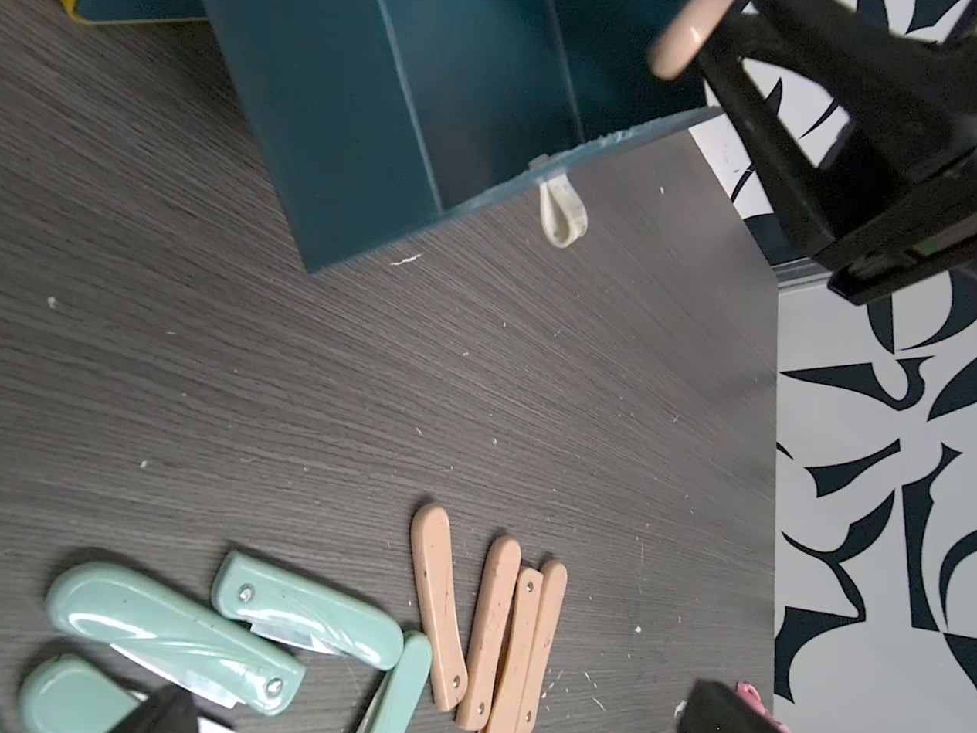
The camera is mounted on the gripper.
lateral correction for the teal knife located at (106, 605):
left
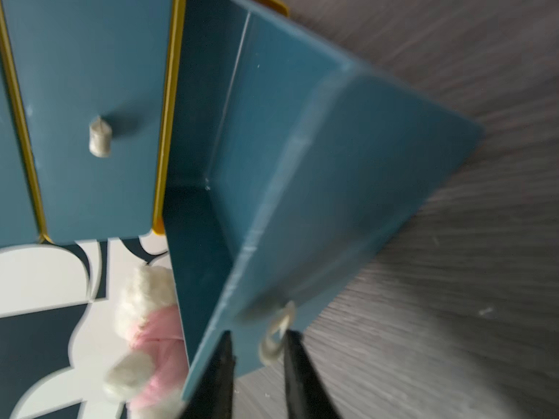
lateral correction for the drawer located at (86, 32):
left
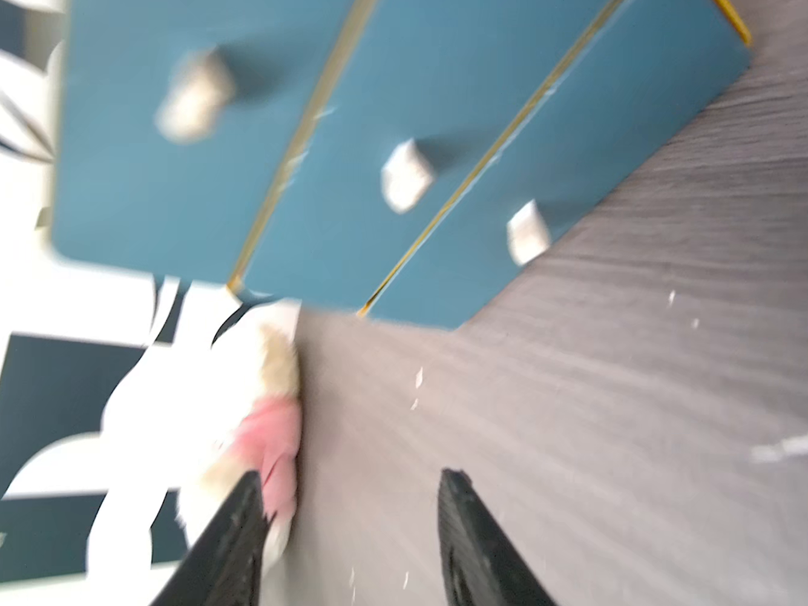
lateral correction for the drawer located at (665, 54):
right
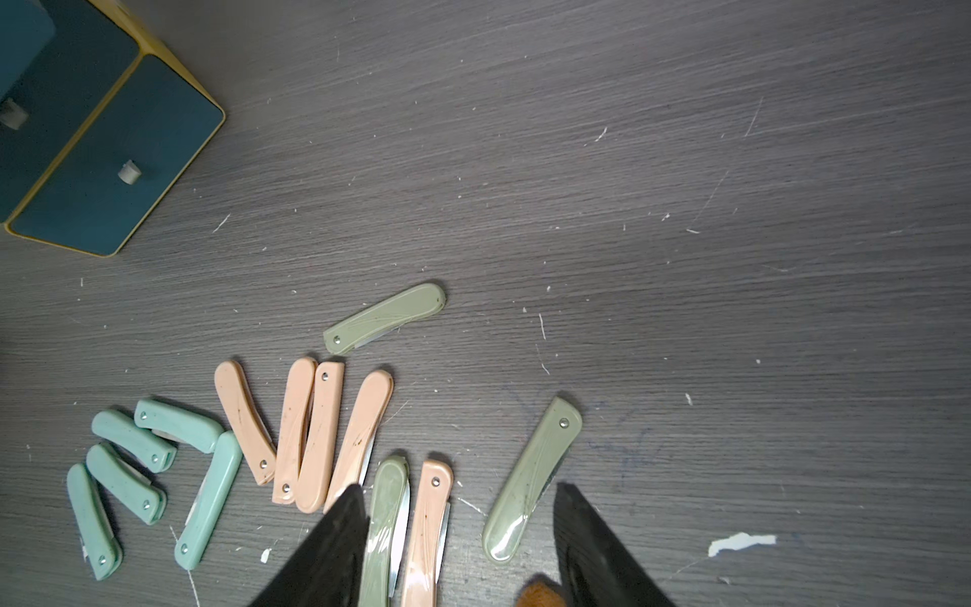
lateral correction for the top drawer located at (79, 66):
left
